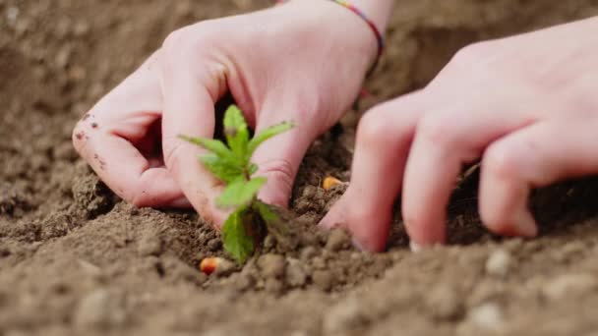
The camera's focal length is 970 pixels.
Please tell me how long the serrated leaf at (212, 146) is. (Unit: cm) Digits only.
2.4
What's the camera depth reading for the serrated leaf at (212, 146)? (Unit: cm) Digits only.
36.7
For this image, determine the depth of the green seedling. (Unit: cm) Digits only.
36.5
